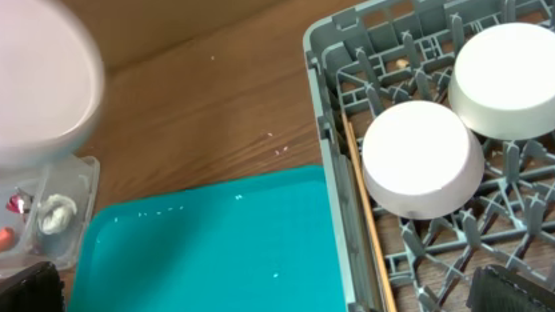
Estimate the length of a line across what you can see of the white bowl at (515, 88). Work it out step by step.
Actual span ≈ 11.2 cm
Edge pixels: (514, 23), (514, 139)
Span in pixels = 139 − 23 = 116 px
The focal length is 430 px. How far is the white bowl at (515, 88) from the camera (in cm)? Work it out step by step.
Distance from the camera = focal length × actual span ÷ span in pixels = 430 × 11.2 ÷ 116 = 41.5 cm
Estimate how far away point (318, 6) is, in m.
0.69
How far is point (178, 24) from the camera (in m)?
0.76
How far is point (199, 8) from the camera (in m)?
0.73
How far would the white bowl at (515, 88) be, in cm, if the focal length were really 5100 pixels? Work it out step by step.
Distance from the camera = focal length × actual span ÷ span in pixels = 5100 × 11.2 ÷ 116 = 492.4 cm
